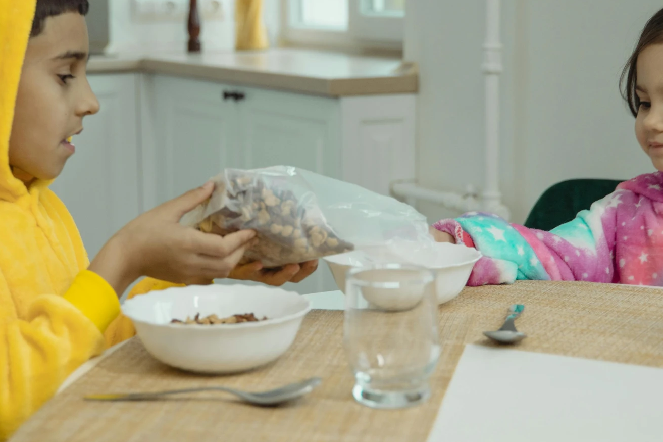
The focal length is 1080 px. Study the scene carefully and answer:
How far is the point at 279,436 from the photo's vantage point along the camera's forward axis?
0.80 meters

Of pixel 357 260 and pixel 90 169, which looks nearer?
pixel 357 260

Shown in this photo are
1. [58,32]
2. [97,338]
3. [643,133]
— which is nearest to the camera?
[97,338]

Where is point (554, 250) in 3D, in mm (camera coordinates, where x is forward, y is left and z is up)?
(1472, -303, -40)

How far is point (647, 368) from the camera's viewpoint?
3.12 feet

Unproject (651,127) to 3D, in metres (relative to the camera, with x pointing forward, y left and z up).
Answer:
(1.42, -0.42, 0.12)

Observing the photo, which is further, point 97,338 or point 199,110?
point 199,110

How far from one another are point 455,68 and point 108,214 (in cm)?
139

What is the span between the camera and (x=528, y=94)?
7.68 feet

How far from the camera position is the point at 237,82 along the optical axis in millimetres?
2882

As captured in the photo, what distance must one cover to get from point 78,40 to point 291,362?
48cm

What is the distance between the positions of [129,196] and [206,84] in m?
0.57

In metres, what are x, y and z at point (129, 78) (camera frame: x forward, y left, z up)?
(3.34, 0.63, 0.45)

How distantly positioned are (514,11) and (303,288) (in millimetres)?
911

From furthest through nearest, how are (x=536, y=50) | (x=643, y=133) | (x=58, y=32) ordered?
(x=536, y=50) → (x=643, y=133) → (x=58, y=32)

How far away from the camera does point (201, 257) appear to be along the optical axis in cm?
114

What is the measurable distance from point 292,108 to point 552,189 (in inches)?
38.0

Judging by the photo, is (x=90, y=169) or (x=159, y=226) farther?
(x=90, y=169)

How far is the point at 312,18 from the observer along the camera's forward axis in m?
3.67

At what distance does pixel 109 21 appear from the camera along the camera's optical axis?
139 inches

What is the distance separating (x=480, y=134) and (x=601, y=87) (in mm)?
370

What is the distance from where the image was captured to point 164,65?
10.5 feet

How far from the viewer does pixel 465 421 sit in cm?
84
